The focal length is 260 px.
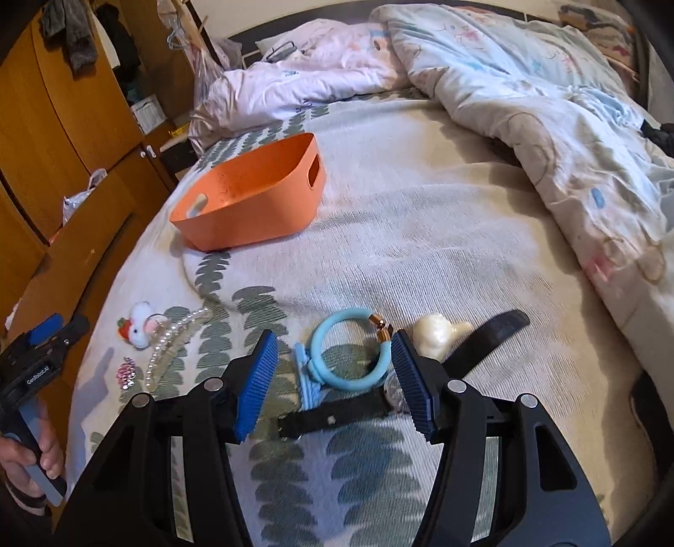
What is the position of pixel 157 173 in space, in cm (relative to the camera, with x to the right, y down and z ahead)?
(-103.9, -56.8, 121.2)

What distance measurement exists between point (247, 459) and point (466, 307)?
0.642 feet

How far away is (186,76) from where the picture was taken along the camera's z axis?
40.64 inches

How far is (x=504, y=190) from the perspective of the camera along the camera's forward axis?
23.9cm

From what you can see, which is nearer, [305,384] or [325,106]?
[305,384]

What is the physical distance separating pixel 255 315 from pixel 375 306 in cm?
10.7

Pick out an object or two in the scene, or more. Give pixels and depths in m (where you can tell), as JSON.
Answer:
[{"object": "black watch strap", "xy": [333, 417], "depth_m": 0.142}, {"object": "bedspread", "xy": [421, 236], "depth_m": 0.233}, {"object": "blue ring bracelet", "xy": [348, 351]}, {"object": "cream pearl shell clip", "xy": [438, 333], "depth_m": 0.151}]

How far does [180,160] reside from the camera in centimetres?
119.6

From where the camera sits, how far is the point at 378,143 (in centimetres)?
38.9

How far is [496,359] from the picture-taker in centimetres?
14.4

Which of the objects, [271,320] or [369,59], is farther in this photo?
[369,59]

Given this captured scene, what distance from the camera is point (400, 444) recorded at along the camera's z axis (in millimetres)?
121

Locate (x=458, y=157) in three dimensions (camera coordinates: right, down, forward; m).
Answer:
(0.175, -0.157, 0.310)

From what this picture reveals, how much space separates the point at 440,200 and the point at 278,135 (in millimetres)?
412

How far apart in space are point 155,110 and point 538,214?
6.293 feet

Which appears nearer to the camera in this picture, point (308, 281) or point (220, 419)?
point (220, 419)

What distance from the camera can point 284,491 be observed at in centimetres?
11.7

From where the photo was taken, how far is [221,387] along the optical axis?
73 mm
